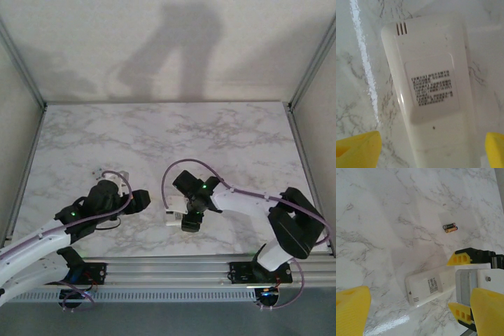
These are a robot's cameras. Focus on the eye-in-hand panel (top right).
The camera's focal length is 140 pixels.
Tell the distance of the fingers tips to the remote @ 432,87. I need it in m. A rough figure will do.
0.03 m
